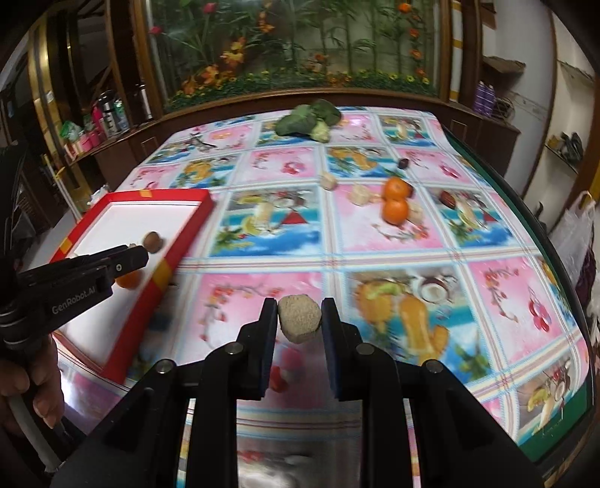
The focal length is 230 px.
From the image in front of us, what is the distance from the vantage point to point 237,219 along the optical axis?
0.273m

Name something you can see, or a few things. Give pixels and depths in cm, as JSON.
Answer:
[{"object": "patterned desk", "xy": [375, 259], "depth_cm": 21.5}]

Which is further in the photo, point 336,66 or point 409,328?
point 336,66

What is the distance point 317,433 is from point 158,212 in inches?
13.03

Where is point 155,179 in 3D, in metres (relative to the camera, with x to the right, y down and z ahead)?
(-0.287, -0.137, 0.389)

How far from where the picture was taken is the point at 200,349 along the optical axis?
165 mm

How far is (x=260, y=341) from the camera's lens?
81 millimetres

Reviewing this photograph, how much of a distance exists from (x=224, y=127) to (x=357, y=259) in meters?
0.499

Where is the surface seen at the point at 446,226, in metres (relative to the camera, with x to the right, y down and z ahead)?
(0.181, -0.026, 0.239)

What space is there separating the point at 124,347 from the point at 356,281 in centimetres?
21.7

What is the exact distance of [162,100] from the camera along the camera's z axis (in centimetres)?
102.9

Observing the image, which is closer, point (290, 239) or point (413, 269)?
point (413, 269)

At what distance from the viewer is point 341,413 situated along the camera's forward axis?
0.404ft

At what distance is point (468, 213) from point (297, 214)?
237 mm

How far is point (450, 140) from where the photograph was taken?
0.435m

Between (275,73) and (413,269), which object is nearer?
(413,269)

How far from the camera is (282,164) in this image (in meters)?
0.360

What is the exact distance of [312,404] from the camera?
0.429ft
